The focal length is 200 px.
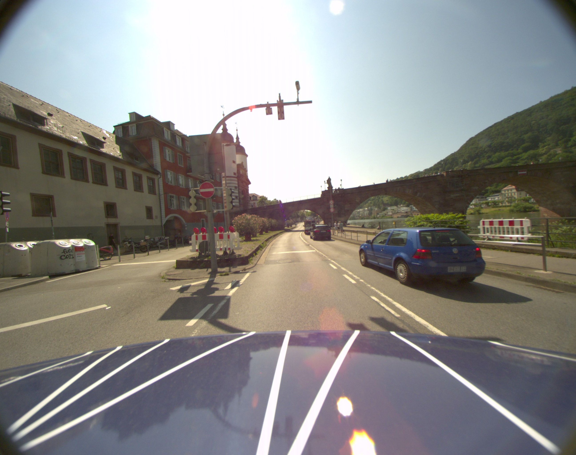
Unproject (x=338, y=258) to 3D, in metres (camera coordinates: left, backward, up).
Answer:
(-2.66, -10.93, -1.53)

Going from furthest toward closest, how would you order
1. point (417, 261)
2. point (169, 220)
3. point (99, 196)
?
point (169, 220) → point (99, 196) → point (417, 261)

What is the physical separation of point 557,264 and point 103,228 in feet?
98.9

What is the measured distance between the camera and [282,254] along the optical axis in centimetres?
1279

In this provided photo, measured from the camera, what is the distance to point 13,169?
13870mm

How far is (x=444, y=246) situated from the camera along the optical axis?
5.54 meters

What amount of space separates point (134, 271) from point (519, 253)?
1604 cm

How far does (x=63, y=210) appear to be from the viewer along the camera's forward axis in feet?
54.7

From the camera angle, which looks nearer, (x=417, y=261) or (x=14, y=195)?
(x=417, y=261)

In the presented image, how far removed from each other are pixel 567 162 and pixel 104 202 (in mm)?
83725

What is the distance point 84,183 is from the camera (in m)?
18.5

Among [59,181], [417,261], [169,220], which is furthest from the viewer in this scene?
[169,220]

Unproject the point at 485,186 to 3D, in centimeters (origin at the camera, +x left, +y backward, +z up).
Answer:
(-4510, -4644, 990)

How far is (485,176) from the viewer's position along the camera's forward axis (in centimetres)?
4626

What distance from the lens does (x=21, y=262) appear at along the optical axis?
8.86 m

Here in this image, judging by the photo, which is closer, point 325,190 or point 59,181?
point 59,181

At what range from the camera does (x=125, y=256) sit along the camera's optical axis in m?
17.1

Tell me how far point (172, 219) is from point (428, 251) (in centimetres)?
3518

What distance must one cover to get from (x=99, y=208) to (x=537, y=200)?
3451 inches

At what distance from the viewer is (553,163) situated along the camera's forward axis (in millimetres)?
44460

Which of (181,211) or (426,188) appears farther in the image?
(426,188)

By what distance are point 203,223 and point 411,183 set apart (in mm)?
47556

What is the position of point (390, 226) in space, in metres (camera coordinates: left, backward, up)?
(-9.28, -18.57, 0.28)
